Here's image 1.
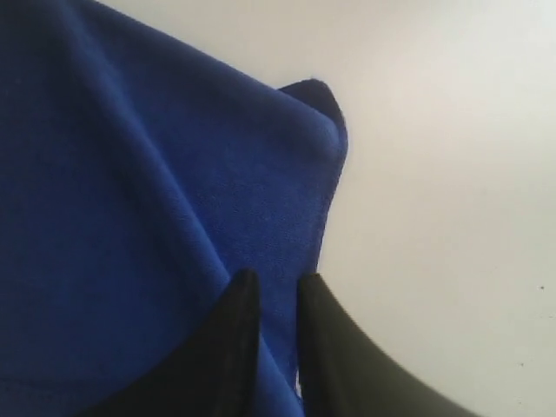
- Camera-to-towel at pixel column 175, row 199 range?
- around 22.9cm
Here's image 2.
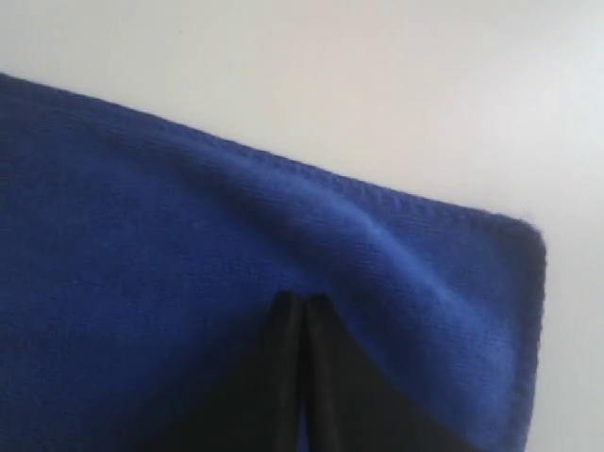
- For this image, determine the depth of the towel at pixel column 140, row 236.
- around 12.0cm
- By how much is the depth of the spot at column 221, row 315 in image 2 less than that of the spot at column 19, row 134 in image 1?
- 10.2cm
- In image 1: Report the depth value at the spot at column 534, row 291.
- around 27.5cm
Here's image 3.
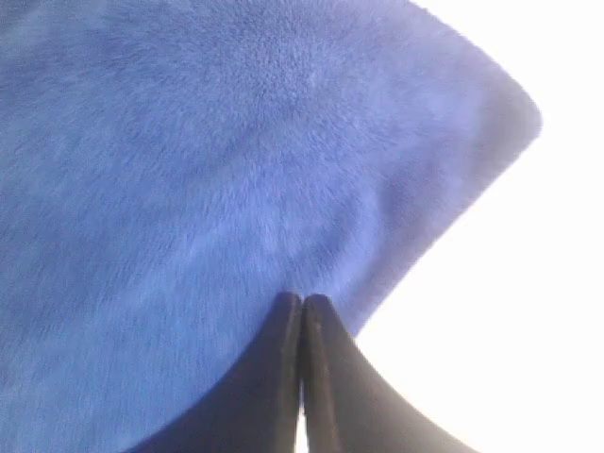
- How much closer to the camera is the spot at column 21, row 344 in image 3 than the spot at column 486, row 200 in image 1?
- 10.7cm
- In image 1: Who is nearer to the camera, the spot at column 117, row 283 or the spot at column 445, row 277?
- the spot at column 117, row 283
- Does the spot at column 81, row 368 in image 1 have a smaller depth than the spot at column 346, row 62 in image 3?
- no
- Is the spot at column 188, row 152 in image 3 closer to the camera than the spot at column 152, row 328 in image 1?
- yes
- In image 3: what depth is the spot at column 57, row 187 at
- around 15.7cm
